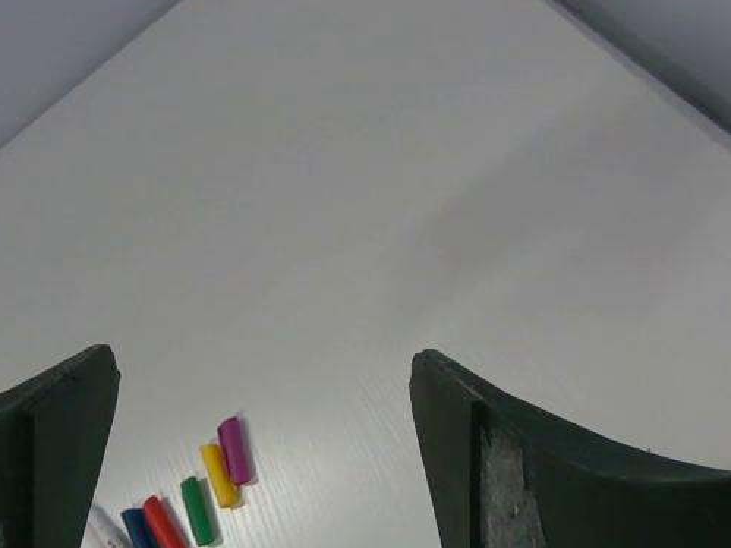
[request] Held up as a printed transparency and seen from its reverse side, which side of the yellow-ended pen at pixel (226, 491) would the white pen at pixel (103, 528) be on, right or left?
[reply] Right.
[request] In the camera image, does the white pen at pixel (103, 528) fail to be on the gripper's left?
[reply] No.
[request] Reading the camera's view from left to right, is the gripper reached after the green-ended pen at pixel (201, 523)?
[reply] Yes.
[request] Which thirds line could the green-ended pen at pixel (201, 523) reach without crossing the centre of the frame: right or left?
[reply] Left.
